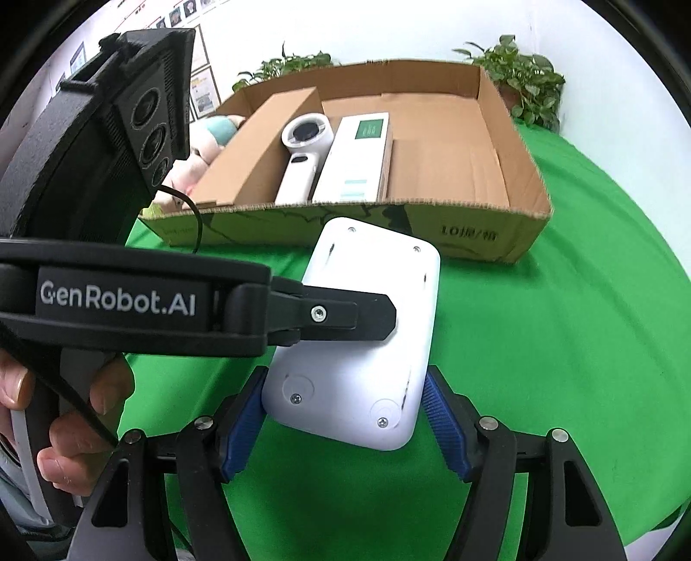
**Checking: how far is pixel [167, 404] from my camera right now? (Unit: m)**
Roughly 0.183 m.

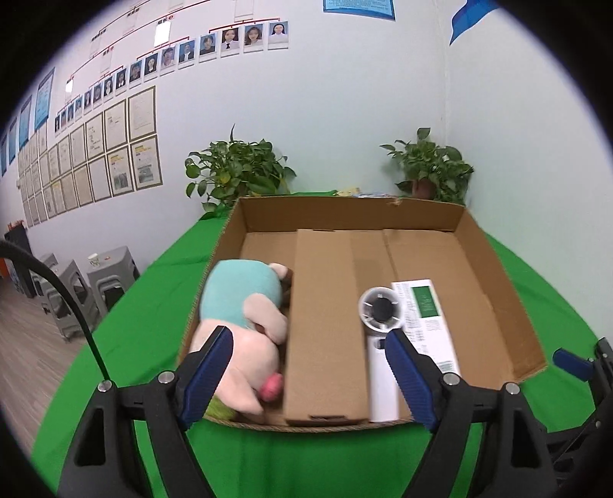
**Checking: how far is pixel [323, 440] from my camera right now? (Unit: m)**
Roughly 0.214 m.

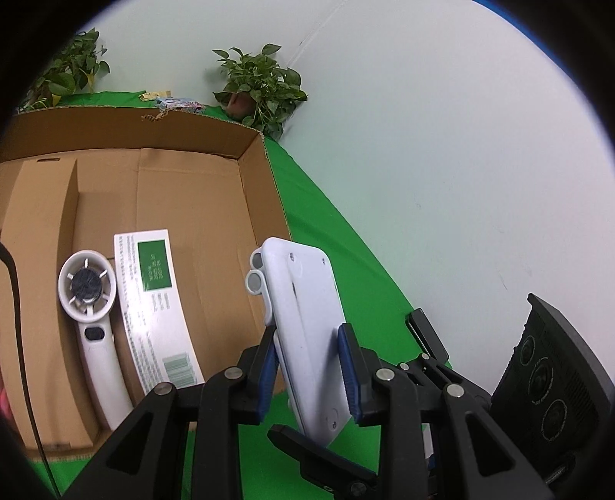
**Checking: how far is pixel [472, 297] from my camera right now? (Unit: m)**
Roughly 0.507 m.

